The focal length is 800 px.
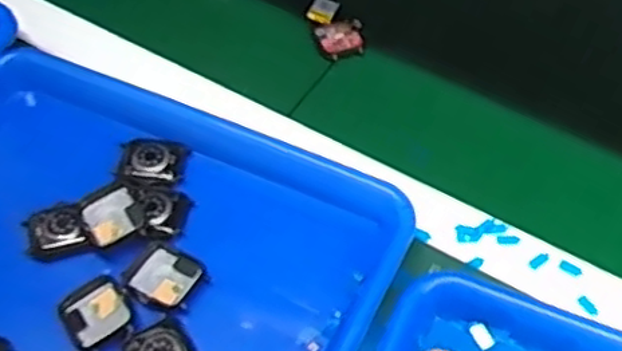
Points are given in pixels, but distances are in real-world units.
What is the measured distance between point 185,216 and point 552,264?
0.799 ft

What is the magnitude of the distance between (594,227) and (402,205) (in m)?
0.51

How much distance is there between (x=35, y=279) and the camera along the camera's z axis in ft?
1.68

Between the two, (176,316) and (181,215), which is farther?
(181,215)

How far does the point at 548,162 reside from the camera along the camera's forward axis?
0.93 meters

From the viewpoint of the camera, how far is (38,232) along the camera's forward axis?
525mm

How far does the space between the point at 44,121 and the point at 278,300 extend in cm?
22.4

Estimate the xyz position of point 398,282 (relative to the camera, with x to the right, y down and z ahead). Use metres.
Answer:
(0.054, 0.065, 0.488)

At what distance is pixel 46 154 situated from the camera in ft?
1.92

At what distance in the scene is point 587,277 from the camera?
1.659ft

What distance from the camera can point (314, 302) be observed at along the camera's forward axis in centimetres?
50.4

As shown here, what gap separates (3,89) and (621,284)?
1.463 feet

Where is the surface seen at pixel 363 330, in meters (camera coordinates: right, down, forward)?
(0.031, 0.090, 0.467)

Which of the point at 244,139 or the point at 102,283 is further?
the point at 244,139

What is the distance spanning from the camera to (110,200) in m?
0.54

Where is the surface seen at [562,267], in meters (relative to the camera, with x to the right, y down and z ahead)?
(0.164, 0.060, 0.510)

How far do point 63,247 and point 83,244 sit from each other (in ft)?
0.04

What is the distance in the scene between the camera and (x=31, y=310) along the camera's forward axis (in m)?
0.50

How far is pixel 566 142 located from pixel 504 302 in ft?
1.59

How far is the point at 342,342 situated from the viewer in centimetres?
46.5

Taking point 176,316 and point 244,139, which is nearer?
point 176,316
